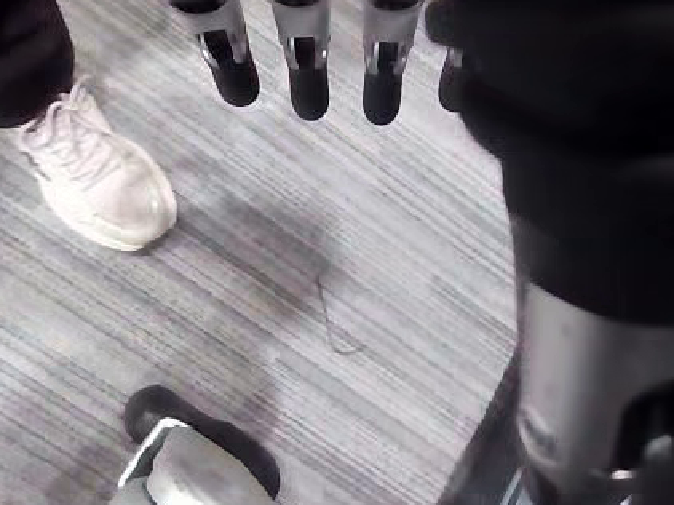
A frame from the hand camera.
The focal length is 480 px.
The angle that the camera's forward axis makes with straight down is 14°.
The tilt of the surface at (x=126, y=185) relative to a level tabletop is 22°.
